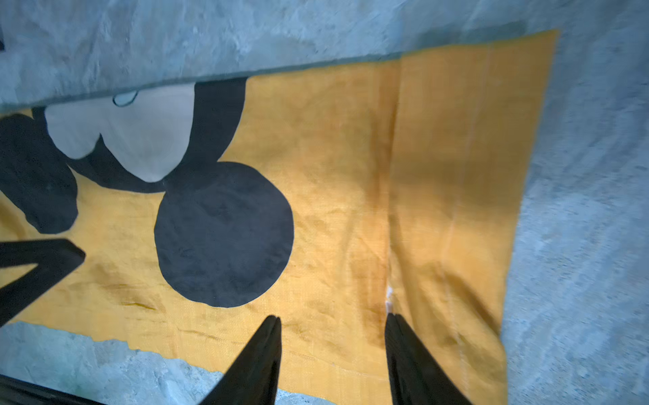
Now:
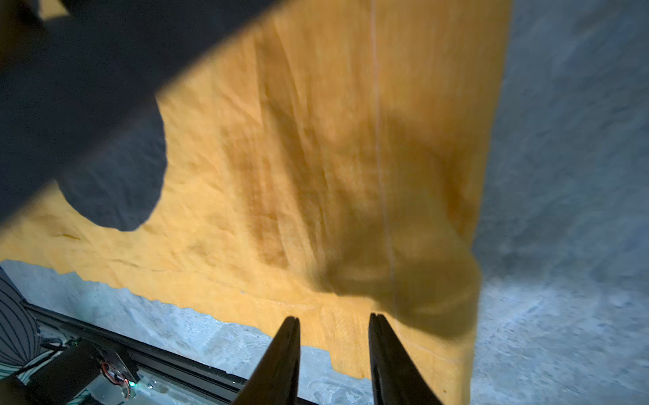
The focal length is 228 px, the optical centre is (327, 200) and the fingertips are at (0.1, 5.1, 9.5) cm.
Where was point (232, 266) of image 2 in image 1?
[328, 342]
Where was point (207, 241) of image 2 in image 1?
[304, 320]
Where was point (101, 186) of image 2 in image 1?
[203, 268]
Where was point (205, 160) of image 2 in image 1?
[321, 264]
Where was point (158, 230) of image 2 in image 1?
[260, 309]
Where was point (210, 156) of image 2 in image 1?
[325, 262]
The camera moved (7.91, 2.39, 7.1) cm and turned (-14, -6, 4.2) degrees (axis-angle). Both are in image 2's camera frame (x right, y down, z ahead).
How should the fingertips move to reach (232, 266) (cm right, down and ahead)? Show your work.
Same point in image 1: (328, 342)
Lens distortion: small
Without the rotation = (328, 342) rotated by (14, 6, -4.2) degrees = (358, 273)
Shift in x = 358 − 232 = 126 px
Pixels from centre = 358 − 327 = 31 px
Depth = (focal length × move right − pixels from centre × move ahead) ÷ shift = (228 × 7.91 − 31 × 7.1) ÷ 126 = (1803.48 − 220.1) ÷ 126 = 1583.38 ÷ 126 = 12.6 cm
Right of the camera ≈ -5.2 cm
Down from the camera ≈ 3.4 cm
From the fingertips = (right, down, depth) − fingertips = (-5.2, 3.4, 12.6) − (0.1, 5.1, 9.5) = (-5.3, -1.7, 3.1) cm
If I closed now, would that point be between the fingertips? no
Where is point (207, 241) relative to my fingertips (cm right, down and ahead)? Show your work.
Same point in image 1: (304, 320)
Lens distortion: small
Without the rotation = (304, 320) rotated by (14, 6, -4.2) degrees = (335, 256)
Shift in x = 335 − 207 = 128 px
Pixels from centre = 335 − 327 = 8 px
Depth = (focal length × move right − pixels from centre × move ahead) ÷ shift = (228 × 7.91 − 8 × 7.1) ÷ 128 = (1803.48 − 56.8) ÷ 128 = 1746.68 ÷ 128 = 13.6 cm
Right of the camera ≈ -7.2 cm
Down from the camera ≈ 2.3 cm
From the fingertips = (right, down, depth) − fingertips = (-7.2, 2.3, 13.6) − (0.1, 5.1, 9.5) = (-7.3, -2.8, 4.1) cm
If I closed now, would that point be between the fingertips? no
